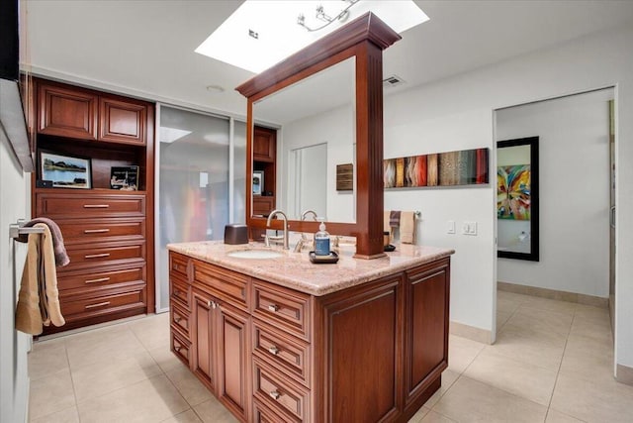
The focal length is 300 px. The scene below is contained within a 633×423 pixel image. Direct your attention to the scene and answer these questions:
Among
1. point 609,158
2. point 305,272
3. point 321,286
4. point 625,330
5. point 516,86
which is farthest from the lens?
point 609,158

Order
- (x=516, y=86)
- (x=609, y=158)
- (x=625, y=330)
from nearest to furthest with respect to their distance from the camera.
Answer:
(x=625, y=330) → (x=516, y=86) → (x=609, y=158)

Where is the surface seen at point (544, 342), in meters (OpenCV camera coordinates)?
(2.02, 1.16, 2.70)

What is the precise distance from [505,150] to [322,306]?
13.8 ft

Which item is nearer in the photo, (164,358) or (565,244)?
(164,358)

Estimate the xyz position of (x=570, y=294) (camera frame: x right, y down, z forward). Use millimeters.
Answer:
(3158, 1034, 3791)

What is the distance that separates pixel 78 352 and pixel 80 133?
201cm

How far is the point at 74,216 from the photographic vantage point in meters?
2.91

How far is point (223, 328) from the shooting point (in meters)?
1.68

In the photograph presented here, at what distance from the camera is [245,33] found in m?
2.52

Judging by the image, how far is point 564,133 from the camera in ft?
12.5

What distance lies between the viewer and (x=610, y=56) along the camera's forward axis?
6.84ft

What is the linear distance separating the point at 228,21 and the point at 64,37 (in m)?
1.17

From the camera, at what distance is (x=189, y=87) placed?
314 cm

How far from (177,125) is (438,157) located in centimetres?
290

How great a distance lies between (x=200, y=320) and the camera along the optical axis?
6.29ft

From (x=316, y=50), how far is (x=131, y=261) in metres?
2.82

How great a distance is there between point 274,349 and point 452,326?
7.24 ft

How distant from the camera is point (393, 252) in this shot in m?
1.98

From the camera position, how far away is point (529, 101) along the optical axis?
2.43 m

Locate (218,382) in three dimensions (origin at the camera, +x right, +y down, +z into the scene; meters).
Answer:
(-0.56, 0.98, 1.74)

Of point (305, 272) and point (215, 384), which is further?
point (215, 384)
